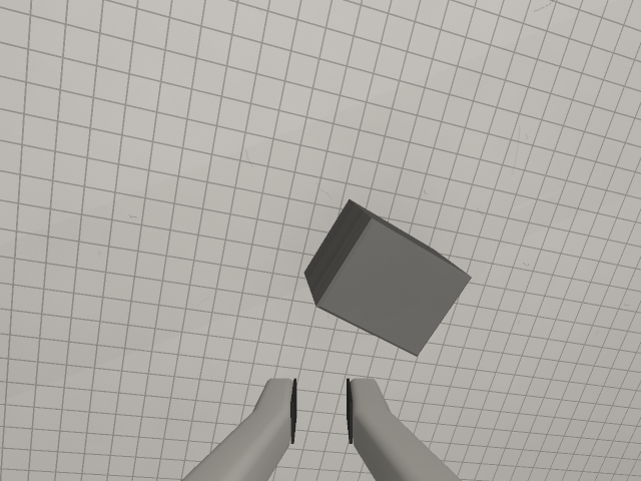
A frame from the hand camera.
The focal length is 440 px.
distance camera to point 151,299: 20.1 cm
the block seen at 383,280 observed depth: 17.2 cm
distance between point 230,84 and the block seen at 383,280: 10.1 cm
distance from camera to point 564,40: 19.8 cm
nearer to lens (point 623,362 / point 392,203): point 392,203
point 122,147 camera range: 18.1 cm
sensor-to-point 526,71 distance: 19.9 cm
